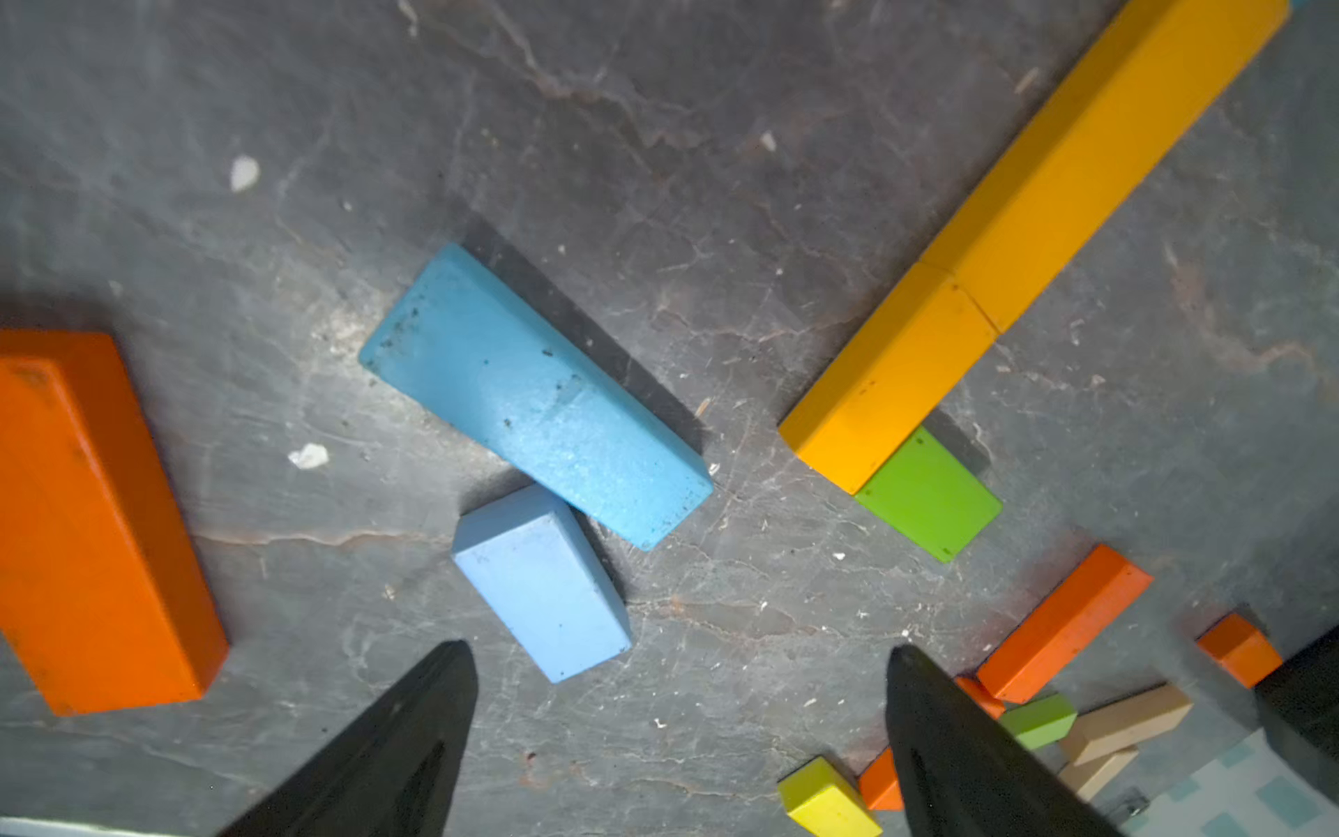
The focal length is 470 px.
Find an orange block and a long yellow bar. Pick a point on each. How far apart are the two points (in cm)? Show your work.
Orange block: at (1104, 585), depth ~ 21.8 cm
Long yellow bar: at (1174, 50), depth ~ 10.8 cm
Gap across the image ~ 17.7 cm
Depth gap = 21.8 - 10.8 = 11.0 cm
Total distance = sqrt(gap across the image**2 + depth gap**2) = sqrt(17.7**2 + 11.0**2) = 20.8 cm
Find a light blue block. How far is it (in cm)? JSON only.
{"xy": [462, 347], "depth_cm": 9.9}
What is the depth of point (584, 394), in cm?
11.0
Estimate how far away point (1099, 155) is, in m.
0.115
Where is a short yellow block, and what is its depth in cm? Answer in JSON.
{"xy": [820, 800], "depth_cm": 23.9}
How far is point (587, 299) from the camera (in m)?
0.115
